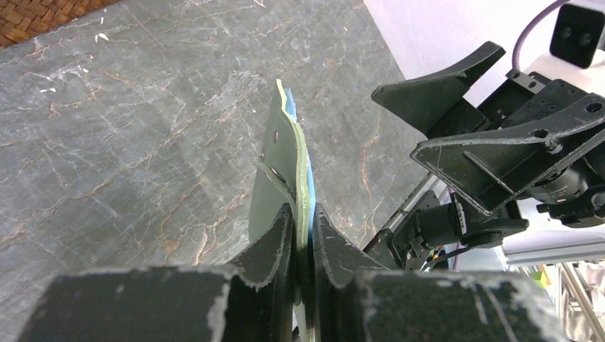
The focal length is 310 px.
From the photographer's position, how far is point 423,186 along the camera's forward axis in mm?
583

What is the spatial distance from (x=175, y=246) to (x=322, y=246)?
0.681 ft

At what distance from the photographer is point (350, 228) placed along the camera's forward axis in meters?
0.41

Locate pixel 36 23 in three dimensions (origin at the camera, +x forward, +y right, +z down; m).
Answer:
(0.230, -0.204, -0.112)

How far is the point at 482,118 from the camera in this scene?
0.880 ft

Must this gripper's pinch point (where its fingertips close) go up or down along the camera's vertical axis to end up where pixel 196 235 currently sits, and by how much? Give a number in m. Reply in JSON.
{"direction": "down", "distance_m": 0.038}

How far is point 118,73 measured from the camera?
0.902 ft

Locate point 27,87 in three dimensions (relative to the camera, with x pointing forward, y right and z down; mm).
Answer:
(227, -208, -62)

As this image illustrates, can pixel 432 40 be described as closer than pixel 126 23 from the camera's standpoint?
No

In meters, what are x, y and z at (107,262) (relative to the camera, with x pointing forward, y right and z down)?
(0.225, -0.147, 0.067)

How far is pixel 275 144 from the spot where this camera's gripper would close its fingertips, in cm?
4.0

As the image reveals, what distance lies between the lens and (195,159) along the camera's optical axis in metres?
0.30

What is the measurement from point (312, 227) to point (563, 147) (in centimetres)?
19.3

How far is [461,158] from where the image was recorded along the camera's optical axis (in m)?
0.21

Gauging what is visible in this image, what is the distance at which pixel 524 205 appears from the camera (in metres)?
0.42

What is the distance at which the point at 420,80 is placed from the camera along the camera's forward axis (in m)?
0.28

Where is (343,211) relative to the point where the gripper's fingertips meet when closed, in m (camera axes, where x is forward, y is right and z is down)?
(0.264, 0.050, 0.035)

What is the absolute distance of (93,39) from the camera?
0.27m

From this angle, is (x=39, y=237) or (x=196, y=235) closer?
(x=39, y=237)

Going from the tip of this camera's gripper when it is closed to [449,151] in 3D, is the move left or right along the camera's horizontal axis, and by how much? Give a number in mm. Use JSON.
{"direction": "right", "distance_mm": 97}

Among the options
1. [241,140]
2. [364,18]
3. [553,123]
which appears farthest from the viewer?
[364,18]

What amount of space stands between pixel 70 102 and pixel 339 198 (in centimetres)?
30.3

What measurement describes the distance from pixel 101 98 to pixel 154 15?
120mm

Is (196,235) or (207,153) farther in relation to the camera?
(207,153)

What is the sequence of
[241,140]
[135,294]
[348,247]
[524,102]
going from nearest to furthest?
[135,294], [348,247], [524,102], [241,140]

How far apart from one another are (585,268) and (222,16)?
4.657 feet

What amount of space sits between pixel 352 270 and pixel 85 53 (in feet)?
0.99
